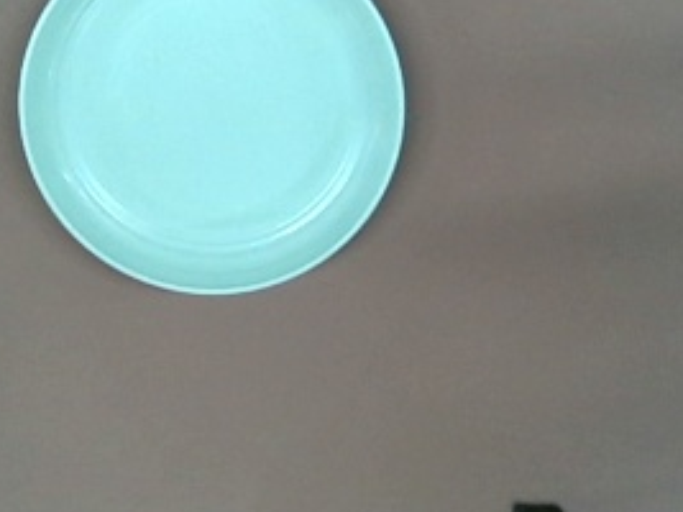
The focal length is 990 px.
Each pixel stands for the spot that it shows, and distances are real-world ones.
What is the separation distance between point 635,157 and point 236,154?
22.1 cm

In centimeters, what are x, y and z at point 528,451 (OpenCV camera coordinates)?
(11.1, 11.6, 61.1)

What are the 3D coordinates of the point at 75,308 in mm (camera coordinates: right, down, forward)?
(-151, 29, 561)

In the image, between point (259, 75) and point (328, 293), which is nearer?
point (259, 75)

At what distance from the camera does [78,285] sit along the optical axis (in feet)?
1.824

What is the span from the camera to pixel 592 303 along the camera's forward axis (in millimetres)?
582

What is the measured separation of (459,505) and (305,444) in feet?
0.337

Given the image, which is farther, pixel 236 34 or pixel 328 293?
pixel 328 293

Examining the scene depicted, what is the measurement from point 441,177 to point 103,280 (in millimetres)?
197

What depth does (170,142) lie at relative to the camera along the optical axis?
1.731ft

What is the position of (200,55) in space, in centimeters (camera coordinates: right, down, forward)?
(-7.4, -10.6, 51.3)

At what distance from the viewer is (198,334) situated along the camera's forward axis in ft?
1.873

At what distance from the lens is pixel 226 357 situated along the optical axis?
57.7cm

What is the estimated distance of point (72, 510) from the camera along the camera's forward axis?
60.4cm

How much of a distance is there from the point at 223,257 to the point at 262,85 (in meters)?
0.097

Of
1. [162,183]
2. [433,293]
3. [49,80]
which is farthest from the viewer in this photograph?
[433,293]

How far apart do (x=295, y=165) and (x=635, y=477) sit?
0.938ft

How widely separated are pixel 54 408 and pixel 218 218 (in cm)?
15.2

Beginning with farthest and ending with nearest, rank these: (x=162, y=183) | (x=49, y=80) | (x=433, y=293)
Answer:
(x=433, y=293), (x=162, y=183), (x=49, y=80)

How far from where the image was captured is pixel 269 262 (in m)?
0.542

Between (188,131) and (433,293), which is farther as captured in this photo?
(433,293)

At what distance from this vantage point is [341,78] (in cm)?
51.9

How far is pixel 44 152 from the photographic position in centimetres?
51.1
